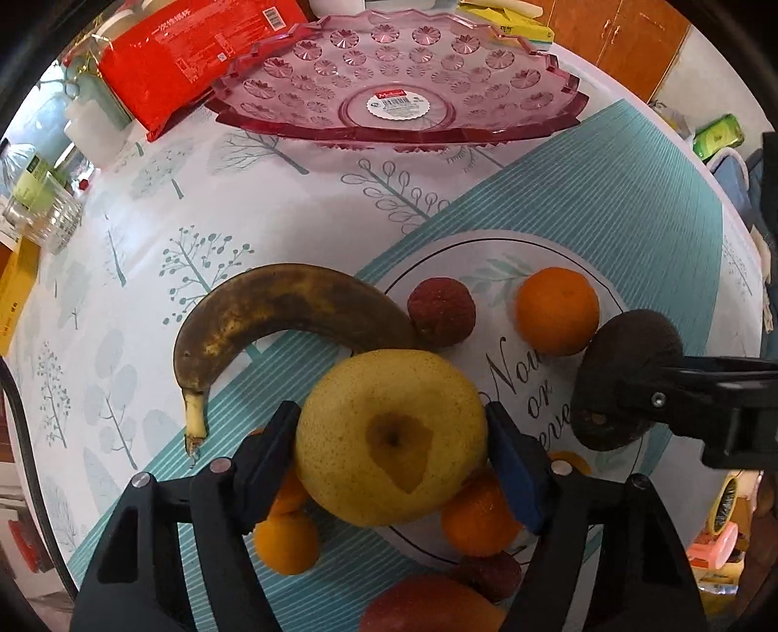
1. Tell which is farther away: the dark brown fuzzy fruit seen at column 441, row 308 or the yellow round fruit seen at column 393, row 426.
Options: the yellow round fruit | the dark brown fuzzy fruit
the dark brown fuzzy fruit
2. need width of the dark brown fuzzy fruit seen at column 441, row 308
Options: 1.7 centimetres | 9.8 centimetres | 5.4 centimetres | 3.0 centimetres
3.0 centimetres
3. distance the yellow round fruit seen at column 393, row 426 and the dark brown fuzzy fruit seen at column 441, row 308
Options: 6.1 centimetres | 11.9 centimetres
6.1 centimetres
